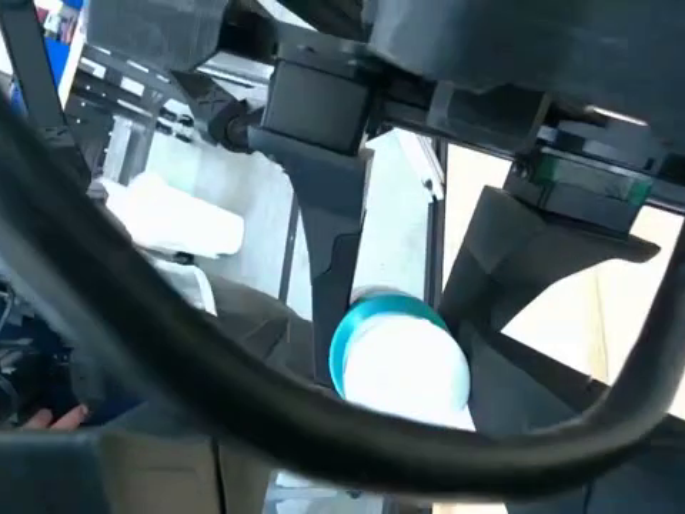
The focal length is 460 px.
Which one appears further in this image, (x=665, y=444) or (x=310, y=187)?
(x=310, y=187)

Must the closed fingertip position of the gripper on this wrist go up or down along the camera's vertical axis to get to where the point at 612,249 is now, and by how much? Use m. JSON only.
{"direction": "up", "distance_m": 0.021}

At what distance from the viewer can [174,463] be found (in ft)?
0.16

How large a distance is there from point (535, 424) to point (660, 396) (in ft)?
0.07

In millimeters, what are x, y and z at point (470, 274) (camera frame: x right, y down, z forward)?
(35, 5, 128)

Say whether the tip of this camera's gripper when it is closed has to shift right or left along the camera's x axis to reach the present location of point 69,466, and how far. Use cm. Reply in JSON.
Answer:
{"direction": "left", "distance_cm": 2.8}

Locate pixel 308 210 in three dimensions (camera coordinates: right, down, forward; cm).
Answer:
(-0.9, -1.2, 11.8)

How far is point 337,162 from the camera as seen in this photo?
106mm

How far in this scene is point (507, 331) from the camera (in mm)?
380

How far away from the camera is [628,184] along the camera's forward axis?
103 mm

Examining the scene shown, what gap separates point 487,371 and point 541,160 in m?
0.05

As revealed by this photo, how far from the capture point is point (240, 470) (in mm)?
70

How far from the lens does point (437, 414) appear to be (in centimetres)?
8.8

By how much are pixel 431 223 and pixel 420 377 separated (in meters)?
0.40

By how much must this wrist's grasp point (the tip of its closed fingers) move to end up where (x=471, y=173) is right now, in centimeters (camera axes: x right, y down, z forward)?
(11.7, -10.0, 34.1)

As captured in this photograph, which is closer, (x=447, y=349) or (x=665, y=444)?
(x=665, y=444)

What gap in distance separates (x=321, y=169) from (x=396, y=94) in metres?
0.03

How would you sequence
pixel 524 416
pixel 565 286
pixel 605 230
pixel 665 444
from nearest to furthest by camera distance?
1. pixel 665 444
2. pixel 524 416
3. pixel 605 230
4. pixel 565 286

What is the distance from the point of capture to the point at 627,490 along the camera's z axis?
0.06 meters

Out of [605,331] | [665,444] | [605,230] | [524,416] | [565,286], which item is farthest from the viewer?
[565,286]

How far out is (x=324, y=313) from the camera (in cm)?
12.8

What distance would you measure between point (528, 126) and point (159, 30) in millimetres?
80

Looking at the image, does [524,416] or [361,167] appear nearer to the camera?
[524,416]

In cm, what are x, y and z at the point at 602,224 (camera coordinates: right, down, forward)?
(5.7, -0.7, 10.3)

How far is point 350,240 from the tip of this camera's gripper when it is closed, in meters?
0.03

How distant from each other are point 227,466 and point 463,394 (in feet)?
0.16

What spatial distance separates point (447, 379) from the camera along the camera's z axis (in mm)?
89
